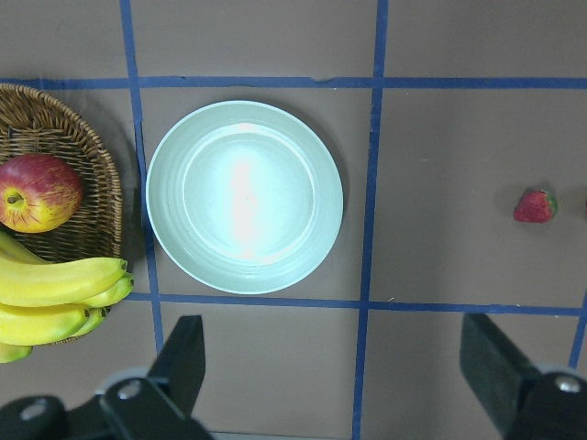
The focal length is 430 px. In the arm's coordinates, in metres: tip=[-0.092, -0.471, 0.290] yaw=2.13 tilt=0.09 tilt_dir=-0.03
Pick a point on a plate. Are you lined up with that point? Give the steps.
Plate: at (245, 188)
Going straight down, the gripper lands at: (332, 181)
Gap right in the image ≈ -0.090 m
Gap up in the image ≈ -0.010 m
Image right, in the arm's axes = (cos(yaw), sin(yaw)) = (cos(2.13), sin(2.13)) = (-0.531, 0.848)
Image up, in the arm's axes = (-sin(yaw), cos(yaw)) = (-0.848, -0.531)
Move = gap right * image right + gap up * image up = -0.090 * (-0.531, 0.848) + (-0.010) * (-0.848, -0.531) = (0.056, -0.071) m
New position = tip + move = (-0.092, -0.471) + (0.056, -0.071) = (-0.036, -0.542) m
Length of the move = sqrt(0.056^2 + (-0.071)^2) = 0.090 m
Lined up (within 0.02 m)? 0.090 >= 0.02, so no
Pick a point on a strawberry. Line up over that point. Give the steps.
Strawberry: at (537, 206)
Going straight down, the gripper lands at: (332, 181)
Gap right in the image ≈ 0.196 m
Gap up in the image ≈ -0.025 m
Image right, in the arm's axes = (cos(yaw), sin(yaw)) = (cos(2.13), sin(2.13)) = (-0.531, 0.848)
Image up, in the arm's axes = (-sin(yaw), cos(yaw)) = (-0.848, -0.531)
Move = gap right * image right + gap up * image up = 0.196 * (-0.531, 0.848) + (-0.025) * (-0.848, -0.531) = (-0.083, 0.179) m
New position = tip + move = (-0.092, -0.471) + (-0.083, 0.179) = (-0.175, -0.292) m
Length of the move = sqrt((-0.083)^2 + 0.179^2) = 0.197 m
Already lined up (within 0.02 m)? 0.197 >= 0.02, so no
